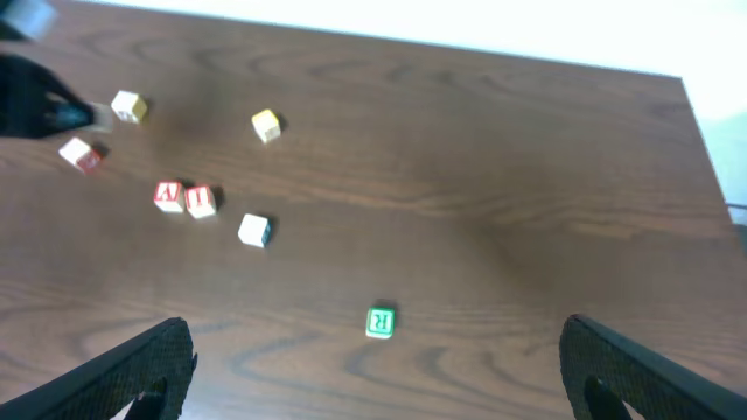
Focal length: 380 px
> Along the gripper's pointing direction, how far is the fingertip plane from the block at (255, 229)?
36.3 cm
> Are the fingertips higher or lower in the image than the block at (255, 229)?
lower
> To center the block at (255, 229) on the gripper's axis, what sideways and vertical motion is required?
15.2 cm to the left, 15.8 cm down
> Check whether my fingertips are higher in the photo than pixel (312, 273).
no
